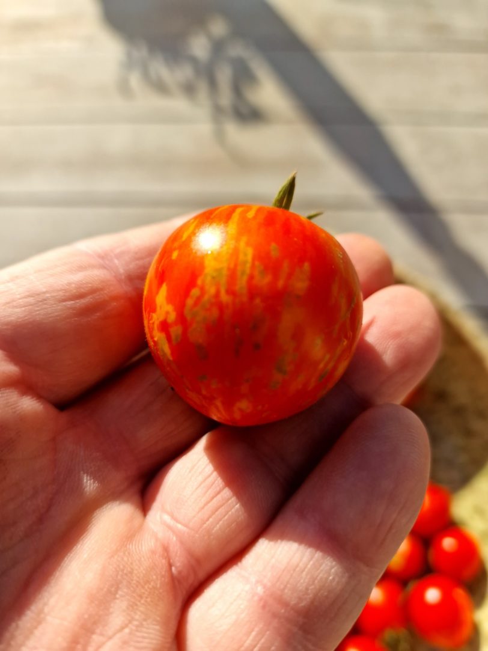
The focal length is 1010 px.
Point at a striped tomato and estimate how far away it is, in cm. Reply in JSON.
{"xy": [251, 312], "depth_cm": 17.3}
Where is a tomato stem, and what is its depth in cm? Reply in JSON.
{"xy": [285, 193], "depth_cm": 19.2}
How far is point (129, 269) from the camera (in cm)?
21.9
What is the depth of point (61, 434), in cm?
20.1
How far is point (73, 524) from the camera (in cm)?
19.2
